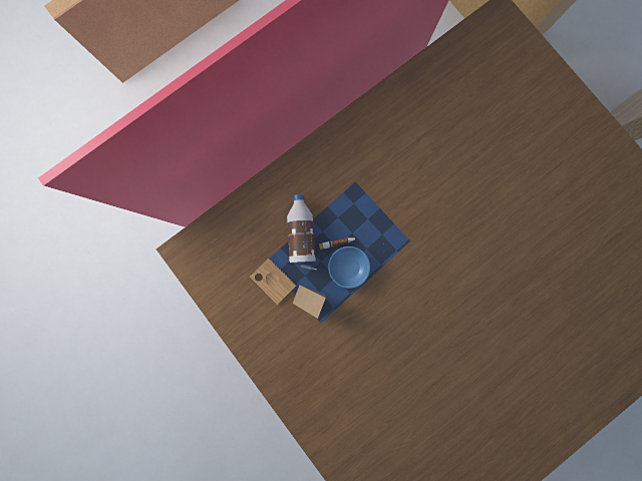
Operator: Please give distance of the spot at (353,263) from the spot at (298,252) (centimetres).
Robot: approx. 16.1 centimeters
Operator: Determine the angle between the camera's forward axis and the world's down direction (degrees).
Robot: approx. 5°
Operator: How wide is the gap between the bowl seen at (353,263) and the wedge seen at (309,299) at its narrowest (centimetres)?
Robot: approx. 4.3 centimeters
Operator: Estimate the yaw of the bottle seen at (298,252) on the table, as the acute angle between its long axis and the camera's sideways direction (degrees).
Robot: approx. 86°
